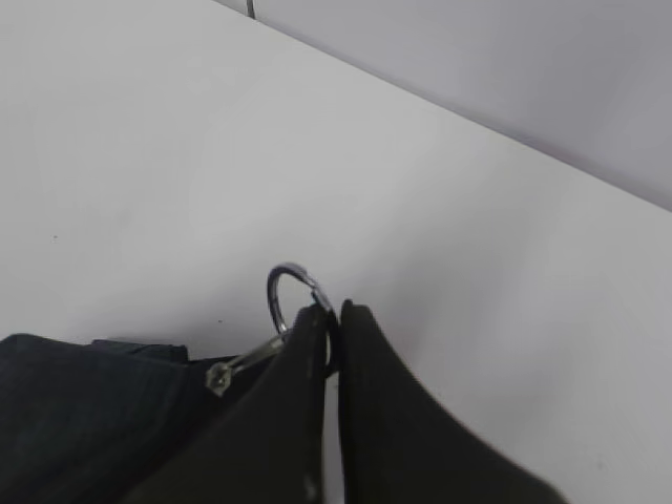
Input: Camera-to-pixel column 281, row 314 range in mm? Just the number.
Output: 299
Input: What depth does the camera see pixel column 375, row 264 at in mm? Just the number.
Output: 314
Input: depth from camera for pixel column 512, row 359
In mm, please. Just the number.
Output: 286
Input: Is the camera more than 500 millimetres away from pixel column 651, row 482? Write 1 for yes and 0 for no.
Output: 0
Input: What is the depth value of pixel column 297, row 287 in mm? Just the number.
Output: 309
Input: From the camera, how far is pixel column 559, row 268 in mm? Just the number.
Output: 312
Input: Depth reading at pixel column 533, row 50 in mm? Just the number.
Output: 316
